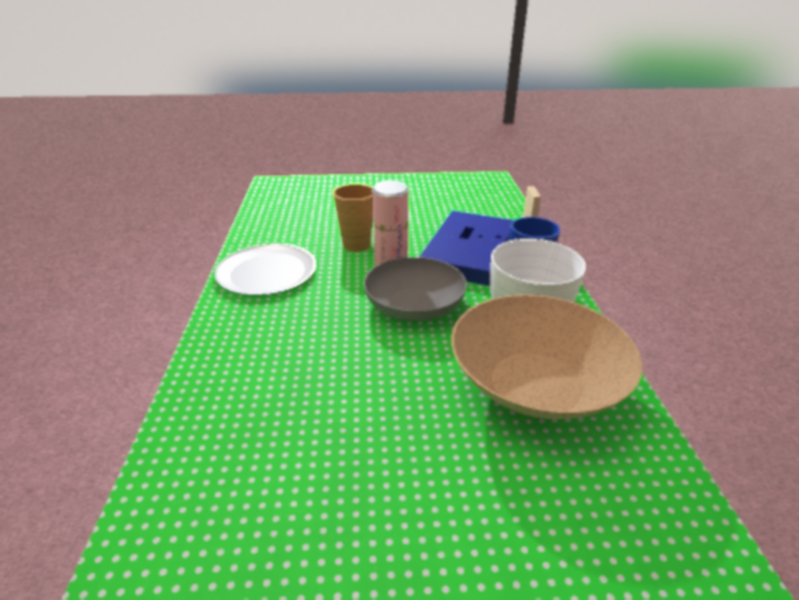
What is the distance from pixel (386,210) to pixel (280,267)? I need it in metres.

around 0.200 metres

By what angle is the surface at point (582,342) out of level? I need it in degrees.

around 46 deg

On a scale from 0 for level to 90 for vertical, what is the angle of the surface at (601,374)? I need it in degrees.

around 43 deg

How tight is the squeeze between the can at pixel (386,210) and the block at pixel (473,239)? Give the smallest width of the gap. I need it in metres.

around 0.017 metres

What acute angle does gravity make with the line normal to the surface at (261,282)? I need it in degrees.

around 0 deg

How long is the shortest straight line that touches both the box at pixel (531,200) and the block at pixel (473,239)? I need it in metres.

around 0.033 metres

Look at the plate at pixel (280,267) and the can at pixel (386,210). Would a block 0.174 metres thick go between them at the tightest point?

no

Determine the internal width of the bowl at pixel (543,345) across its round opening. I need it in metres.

around 0.195 metres

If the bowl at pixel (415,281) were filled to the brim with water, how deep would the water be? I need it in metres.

around 0.034 metres

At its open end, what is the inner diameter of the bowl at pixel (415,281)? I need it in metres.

around 0.138 metres

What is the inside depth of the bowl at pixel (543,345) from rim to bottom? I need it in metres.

around 0.054 metres

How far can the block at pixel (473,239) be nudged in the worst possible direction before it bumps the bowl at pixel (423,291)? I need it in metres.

around 0.012 metres

